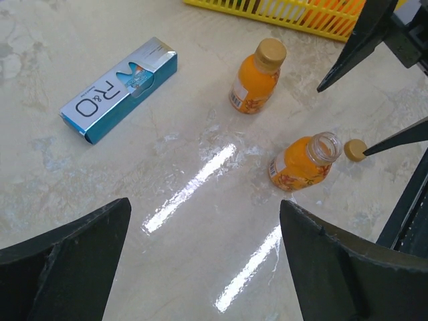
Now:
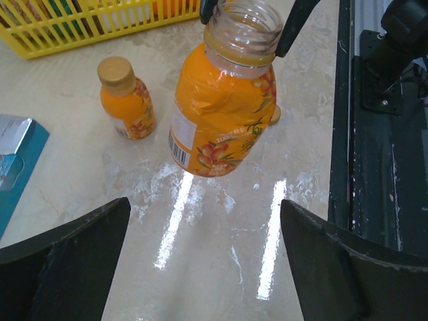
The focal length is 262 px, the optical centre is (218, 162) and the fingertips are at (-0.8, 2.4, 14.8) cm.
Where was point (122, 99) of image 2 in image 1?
[260, 75]
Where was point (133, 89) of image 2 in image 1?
[274, 72]
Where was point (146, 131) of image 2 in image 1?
[254, 110]
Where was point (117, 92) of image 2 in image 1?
[260, 67]
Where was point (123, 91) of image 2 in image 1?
[265, 70]
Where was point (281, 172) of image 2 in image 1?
[344, 203]
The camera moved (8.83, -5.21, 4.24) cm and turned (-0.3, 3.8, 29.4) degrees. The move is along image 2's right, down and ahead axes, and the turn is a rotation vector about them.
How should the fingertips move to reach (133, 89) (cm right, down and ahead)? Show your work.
Same point in image 1: (274, 72)
Lens distortion: small
Corrected for the turn = (274, 72) rotated by (0.3, -3.8, -29.4) degrees = (206, 60)
Parallax in x = 206 - 133 = 73 px
Pixels from centre = 206 - 218 = -12 px
Depth = (focal length * move right - pixels from centre * move ahead) / parallax = (262 * 8.83 - (-12) * 4.24) / 73 = (2313.46 - (-50.88)) / 73 = 2364.34 / 73 = 32.4 cm
Right of the camera ~ -10.6 cm
Down from the camera ~ -9.1 cm
Offset = (right, down, depth) - fingertips = (-10.6, -9.1, 32.4) - (-0.8, 2.4, 14.8) = (-9.8, -11.5, 17.6) cm
Between the fingers? no
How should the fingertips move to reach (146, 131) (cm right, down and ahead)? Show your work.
Same point in image 1: (254, 110)
Lens distortion: small
Corrected for the turn = (254, 110) rotated by (0.3, -3.8, -29.4) degrees = (207, 102)
Parallax in x = 207 - 146 = 61 px
Pixels from centre = 207 - 218 = -11 px
Depth = (focal length * move right - pixels from centre * move ahead) / parallax = (262 * 8.83 - (-11) * 4.24) / 61 = (2313.46 - (-46.64)) / 61 = 2360.1 / 61 = 38.7 cm
Right of the camera = (x - centre x) * depth / focal length = (146 - 218) * 38.7 / 262 = -10.6 cm
Down from the camera = (y - centre y) * depth / focal length = (131 - 162) * 38.7 / 262 = -4.6 cm
Offset = (right, down, depth) - fingertips = (-10.6, -4.6, 38.7) - (-0.8, 2.4, 14.8) = (-9.8, -7.0, 23.9) cm
Between the fingers? no
